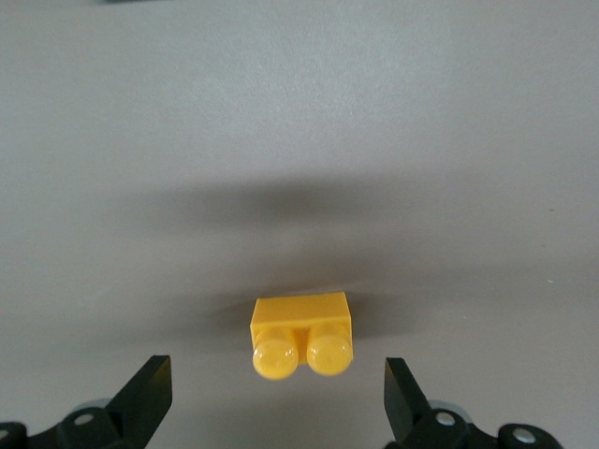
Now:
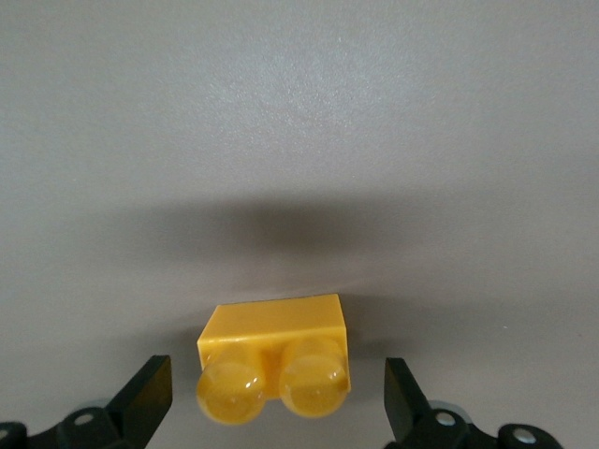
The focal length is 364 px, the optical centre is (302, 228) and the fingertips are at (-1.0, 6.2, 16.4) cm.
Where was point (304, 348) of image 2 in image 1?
[322, 330]
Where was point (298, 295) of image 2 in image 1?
[314, 292]
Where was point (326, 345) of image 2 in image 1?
[337, 328]
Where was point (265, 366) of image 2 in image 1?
[297, 341]
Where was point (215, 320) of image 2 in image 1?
[259, 309]
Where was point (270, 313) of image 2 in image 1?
[296, 306]
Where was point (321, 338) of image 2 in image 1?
[334, 323]
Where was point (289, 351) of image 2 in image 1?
[312, 331]
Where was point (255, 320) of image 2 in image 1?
[287, 310]
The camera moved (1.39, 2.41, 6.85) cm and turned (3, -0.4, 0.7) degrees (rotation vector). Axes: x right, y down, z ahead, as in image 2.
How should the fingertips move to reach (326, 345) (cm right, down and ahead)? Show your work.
Match in image 1: (337, 328)
Lens distortion: small
Corrected for the turn = (337, 328) rotated by (-3, 0.4, -0.7) degrees = (342, 348)
Parallax in x = 342 − 326 = 16 px
Pixels from centre = 342 − 302 = 40 px
Depth = (focal length × move right − pixels from centre × move ahead) ÷ parallax = (364 × 1.39 − 40 × 6.85) ÷ 16 = (505.96 − 274) ÷ 16 = 231.96 ÷ 16 = 14.5 cm
Right of the camera = (x − centre x) × depth ÷ focal length = (326 − 302) × 14.5 ÷ 364 = 1.0 cm
Down from the camera = (y − centre y) × depth ÷ focal length = (345 − 228) × 14.5 ÷ 364 = 4.7 cm
From the fingertips = (right, down, depth) − fingertips = (1.0, 4.7, 14.5) − (-1.0, 6.2, 16.4) = (2.0, -1.5, -1.9) cm
Would the fingertips close on that exact spot? maybe
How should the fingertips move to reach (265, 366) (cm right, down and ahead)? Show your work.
Match in image 1: (297, 341)
Lens distortion: small
Corrected for the turn = (297, 341) rotated by (-3, 0.4, -0.7) degrees = (301, 362)
Parallax in x = 301 − 265 = 36 px
Pixels from centre = 301 − 302 = -1 px
Depth = (focal length × move right − pixels from centre × move ahead) ÷ parallax = (364 × 1.39 − (-1) × 6.85) ÷ 36 = (505.96 − (-6.85)) ÷ 36 = 512.81 ÷ 36 = 14.2 cm
Right of the camera = (x − centre x) × depth ÷ focal length = (265 − 302) × 14.2 ÷ 364 = -1.4 cm
Down from the camera = (y − centre y) × depth ÷ focal length = (366 − 228) × 14.2 ÷ 364 = 5.4 cm
From the fingertips = (right, down, depth) − fingertips = (-1.4, 5.4, 14.2) − (-1.0, 6.2, 16.4) = (-0.4, -0.8, -2.2) cm
Would the fingertips close on that exact spot? maybe
